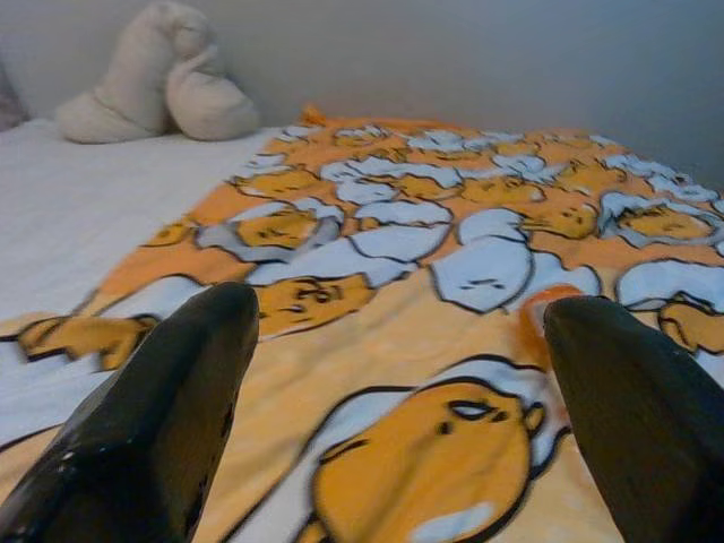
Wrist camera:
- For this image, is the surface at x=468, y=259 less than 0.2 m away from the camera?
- no
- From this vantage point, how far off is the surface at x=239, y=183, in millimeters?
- Roughly 753 mm from the viewpoint.
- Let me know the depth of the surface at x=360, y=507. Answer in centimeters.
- About 24 cm.
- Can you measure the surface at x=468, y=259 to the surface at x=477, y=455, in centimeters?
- About 25 cm, straight-line.
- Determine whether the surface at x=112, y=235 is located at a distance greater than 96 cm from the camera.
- no
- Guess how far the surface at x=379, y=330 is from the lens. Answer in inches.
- That's 15 in.
